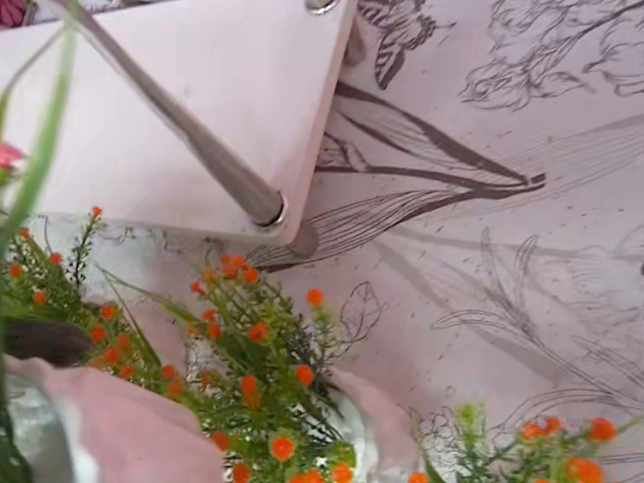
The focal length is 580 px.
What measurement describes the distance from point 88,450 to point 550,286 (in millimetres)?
319

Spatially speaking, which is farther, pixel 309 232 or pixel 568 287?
pixel 309 232

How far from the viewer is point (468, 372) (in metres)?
0.39

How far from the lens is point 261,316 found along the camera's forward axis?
281 mm

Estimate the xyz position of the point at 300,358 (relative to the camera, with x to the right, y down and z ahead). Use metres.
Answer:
(-0.013, 0.056, 0.295)

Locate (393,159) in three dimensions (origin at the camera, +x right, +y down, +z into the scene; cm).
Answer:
(4.9, -5.5, 46.4)

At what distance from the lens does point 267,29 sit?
473mm

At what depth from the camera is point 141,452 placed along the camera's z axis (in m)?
0.15

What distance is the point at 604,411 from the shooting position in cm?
35.3

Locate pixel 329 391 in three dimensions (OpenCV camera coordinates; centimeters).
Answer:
(0.2, 8.5, 34.6)

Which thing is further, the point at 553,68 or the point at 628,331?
the point at 553,68

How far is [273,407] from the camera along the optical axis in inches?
10.70

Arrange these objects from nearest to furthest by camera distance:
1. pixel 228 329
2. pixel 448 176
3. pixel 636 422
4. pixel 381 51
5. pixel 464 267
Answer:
pixel 228 329, pixel 636 422, pixel 464 267, pixel 448 176, pixel 381 51

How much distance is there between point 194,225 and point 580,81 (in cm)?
27.8

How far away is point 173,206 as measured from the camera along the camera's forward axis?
1.490 ft

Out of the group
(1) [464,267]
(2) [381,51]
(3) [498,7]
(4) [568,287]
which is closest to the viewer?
(4) [568,287]

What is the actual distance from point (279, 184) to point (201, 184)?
0.07 meters

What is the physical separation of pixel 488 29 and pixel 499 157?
9.9cm

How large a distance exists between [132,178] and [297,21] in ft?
0.58

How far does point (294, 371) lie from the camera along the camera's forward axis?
280mm

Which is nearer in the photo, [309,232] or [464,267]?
[464,267]

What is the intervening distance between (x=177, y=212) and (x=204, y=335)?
0.17 metres

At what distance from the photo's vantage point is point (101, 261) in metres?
0.56
